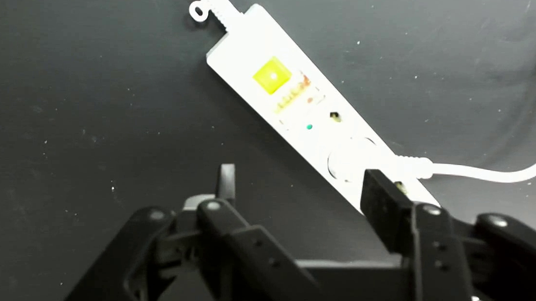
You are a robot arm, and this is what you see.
Query: In a mirror-image copy of this photo, is the square switch to the right or left of the white plug?
[A] right
[B] left
Result: [A]
Query: Which edge of the image, left or right, should be trimmed inward to remove the square switch while keeping the white plug?
[A] left
[B] right
Result: [A]
Query: With y measured upward from the image's bottom edge, which of the white plug or the square switch comes first when sorting by y descending?
[A] the square switch
[B] the white plug
Result: [A]
